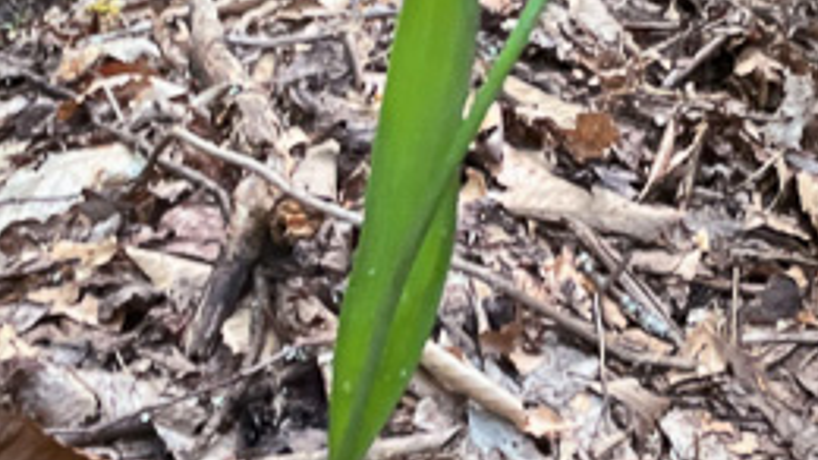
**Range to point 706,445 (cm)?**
48.5 cm

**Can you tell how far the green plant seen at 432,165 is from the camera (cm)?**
21.9 cm

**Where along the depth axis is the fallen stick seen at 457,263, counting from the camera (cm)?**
56.1 cm

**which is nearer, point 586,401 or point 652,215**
point 586,401

